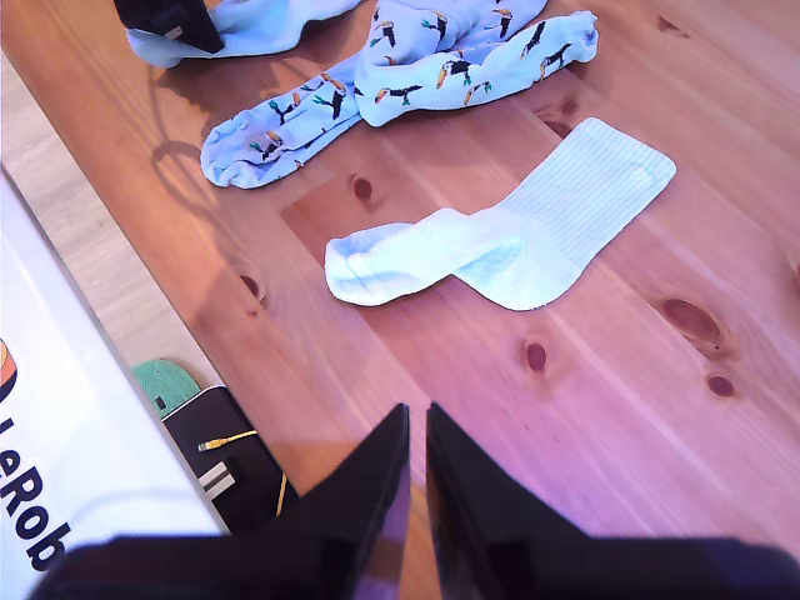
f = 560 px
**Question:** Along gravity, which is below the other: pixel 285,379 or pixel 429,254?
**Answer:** pixel 285,379

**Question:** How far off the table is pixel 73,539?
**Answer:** 2.0 cm

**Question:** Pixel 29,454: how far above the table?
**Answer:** 2.1 cm

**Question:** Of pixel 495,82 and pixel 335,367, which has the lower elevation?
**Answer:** pixel 335,367

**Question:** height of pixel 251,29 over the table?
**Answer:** 1.6 cm

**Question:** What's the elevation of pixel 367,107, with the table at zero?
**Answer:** 1.7 cm

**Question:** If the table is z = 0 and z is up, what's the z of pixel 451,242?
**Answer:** 2.8 cm

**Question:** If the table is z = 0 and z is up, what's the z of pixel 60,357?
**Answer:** 1.6 cm

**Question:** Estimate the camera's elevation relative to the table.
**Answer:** 31.4 cm

